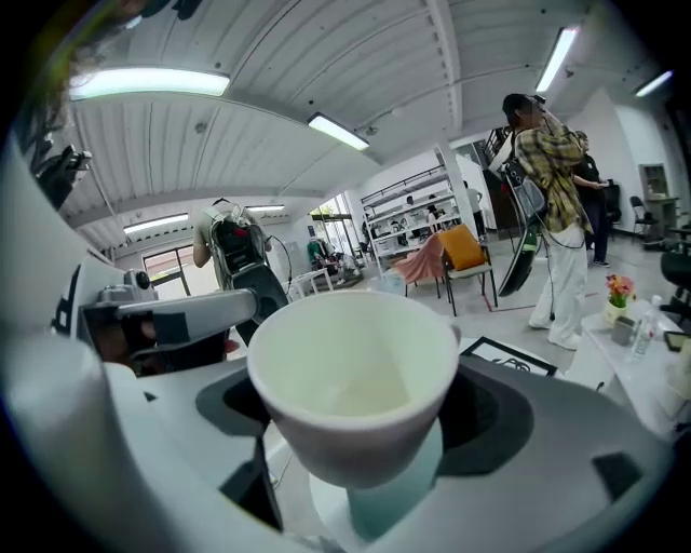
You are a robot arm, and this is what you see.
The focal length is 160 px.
- measured depth of the surface at (341, 171): 3.45 m
- the surface at (275, 292) distance from lens: 1.04 m
- the surface at (332, 158) distance from viewpoint: 2.80 m
- farther from lens, the surface at (282, 192) or the surface at (459, 229): The surface at (282, 192)
- the surface at (497, 288) depth: 1.63 m
- sensor-to-surface at (439, 281) distance: 2.59 m
